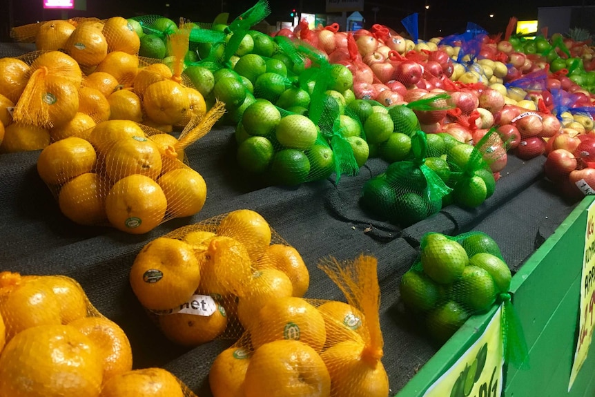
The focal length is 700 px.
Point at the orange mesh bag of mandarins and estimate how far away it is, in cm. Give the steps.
Pixel: (125, 174)
Opposite edges: (44, 181), (197, 172)
Span in pixels = sqrt((197 - 44)^2 + (181 - 172)^2) = 153 px
Actual span: about 17.7 cm
Distance = focal length * actual span / span in pixels = 700 * 17.7 / 153 = 81.0 cm
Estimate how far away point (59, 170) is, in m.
0.80
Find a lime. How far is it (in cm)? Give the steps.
Pixel: (444, 260)
Opposite edges: (422, 248), (462, 270)
Span in pixels = sqrt((462 - 422)^2 + (270 - 248)^2) = 46 px
Actual span: about 5.7 cm
Distance = focal length * actual span / span in pixels = 700 * 5.7 / 46 = 86.7 cm
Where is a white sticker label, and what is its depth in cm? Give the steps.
Pixel: (194, 306)
Opposite edges: (153, 312), (216, 303)
Span in pixels = sqrt((216 - 153)^2 + (312 - 303)^2) = 64 px
Actual span: about 6.5 cm
Distance = focal length * actual span / span in pixels = 700 * 6.5 / 64 = 71.1 cm
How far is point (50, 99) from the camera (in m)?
0.85
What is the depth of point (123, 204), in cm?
76.8
